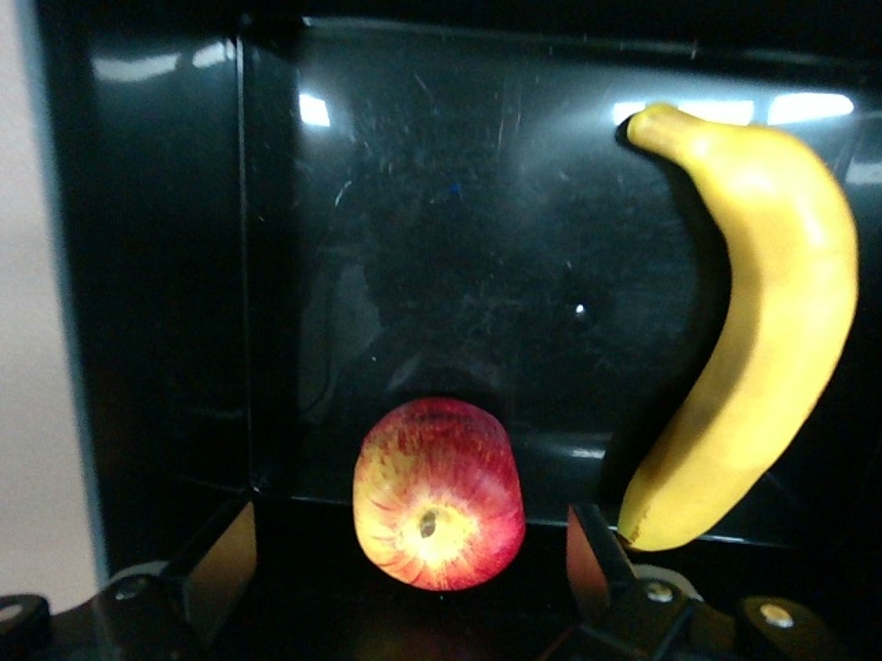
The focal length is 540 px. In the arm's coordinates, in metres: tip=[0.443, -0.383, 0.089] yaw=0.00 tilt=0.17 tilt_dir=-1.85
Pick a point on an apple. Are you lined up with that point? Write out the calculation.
Apple: pixel (437, 493)
Going straight down, the gripper lands at: (420, 487)
Error right in the picture ≈ 0.006 m
Error up in the picture ≈ -0.003 m
Picture right, in the arm's axes = (cos(yaw), sin(yaw)) = (cos(0.00), sin(0.00)) = (1.000, 0.000)
Picture up, in the arm's axes = (-sin(yaw), cos(yaw)) = (0.000, 1.000)
Move = error right · picture right + error up · picture up = 0.006 · (1.000, 0.000) + (-0.003) · (0.000, 1.000) = (0.006, -0.003) m
New position = tip + move = (0.443, -0.383) + (0.006, -0.003) = (0.449, -0.386) m
Length of the move = √(0.006² + (-0.003)²) = 0.007 m
Lined up (within 0.02 m)? 0.007 < 0.02, so yes
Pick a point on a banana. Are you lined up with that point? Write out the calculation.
Banana: pixel (751, 346)
Going straight down, the gripper lands at: (420, 487)
Error right in the picture ≈ 0.126 m
Error up in the picture ≈ 0.043 m
Picture right, in the arm's axes = (cos(yaw), sin(yaw)) = (cos(0.00), sin(0.00)) = (1.000, 0.000)
Picture up, in the arm's axes = (-sin(yaw), cos(yaw)) = (0.000, 1.000)
Move = error right · picture right + error up · picture up = 0.126 · (1.000, 0.000) + 0.043 · (0.000, 1.000) = (0.126, 0.043) m
New position = tip + move = (0.443, -0.383) + (0.126, 0.043) = (0.569, -0.340) m
Length of the move = √(0.126² + 0.043²) = 0.133 m
Lined up (within 0.02 m)? 0.133 ≥ 0.02, so no
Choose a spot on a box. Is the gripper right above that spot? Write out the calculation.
Box: pixel (455, 248)
Going straight down, the gripper lands at: (420, 487)
Error right in the picture ≈ 0.012 m
Error up in the picture ≈ 0.079 m
Picture right, in the arm's axes = (cos(yaw), sin(yaw)) = (cos(0.00), sin(0.00)) = (1.000, 0.000)
Picture up, in the arm's axes = (-sin(yaw), cos(yaw)) = (0.000, 1.000)
Move = error right · picture right + error up · picture up = 0.012 · (1.000, 0.000) + 0.079 · (0.000, 1.000) = (0.012, 0.079) m
New position = tip + move = (0.443, -0.383) + (0.012, 0.079) = (0.455, -0.304) m
Length of the move = √(0.012² + 0.079²) = 0.080 m
Lined up (within 0.02 m)? 0.080 ≥ 0.02, so no
